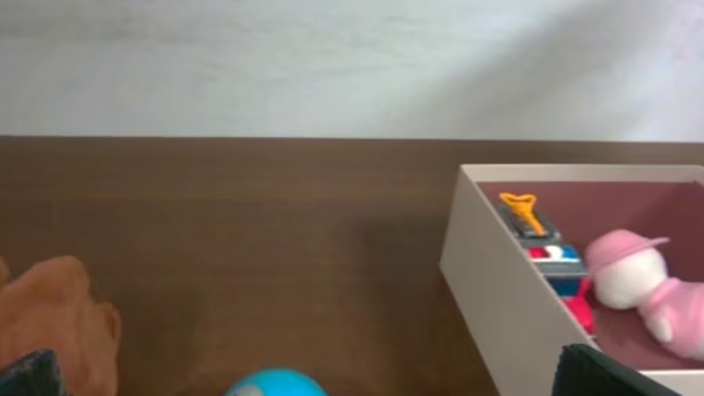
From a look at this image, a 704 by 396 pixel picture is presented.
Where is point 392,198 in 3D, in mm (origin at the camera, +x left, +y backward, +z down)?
(-38, -511, 0)

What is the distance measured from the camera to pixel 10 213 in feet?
1.401

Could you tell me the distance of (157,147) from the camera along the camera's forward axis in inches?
22.27

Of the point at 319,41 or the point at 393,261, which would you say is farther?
the point at 319,41

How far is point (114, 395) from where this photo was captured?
10.19 inches

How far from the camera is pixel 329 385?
307 millimetres

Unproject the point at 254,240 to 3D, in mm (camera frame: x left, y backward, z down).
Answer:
(83, -429, 36)

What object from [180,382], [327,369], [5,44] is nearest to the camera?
[180,382]

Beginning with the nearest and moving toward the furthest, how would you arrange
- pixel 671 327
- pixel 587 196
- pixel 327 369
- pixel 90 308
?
pixel 90 308 → pixel 327 369 → pixel 671 327 → pixel 587 196

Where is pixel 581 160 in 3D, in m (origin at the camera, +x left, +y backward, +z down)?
(-0.273, -0.631, -0.046)

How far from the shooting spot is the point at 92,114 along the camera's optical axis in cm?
56.5

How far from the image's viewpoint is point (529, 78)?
2.064 feet

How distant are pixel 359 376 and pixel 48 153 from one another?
16.68 inches

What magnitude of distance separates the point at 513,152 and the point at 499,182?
0.889 ft

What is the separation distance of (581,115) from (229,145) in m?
0.441

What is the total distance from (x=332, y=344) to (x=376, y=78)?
0.354 m

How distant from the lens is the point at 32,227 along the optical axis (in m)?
0.414

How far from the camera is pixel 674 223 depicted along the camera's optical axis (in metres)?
0.426

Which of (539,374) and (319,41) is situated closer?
(539,374)

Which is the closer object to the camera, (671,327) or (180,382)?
(180,382)

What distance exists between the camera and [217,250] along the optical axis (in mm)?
413

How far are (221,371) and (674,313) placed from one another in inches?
11.50

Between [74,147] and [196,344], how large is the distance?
341mm
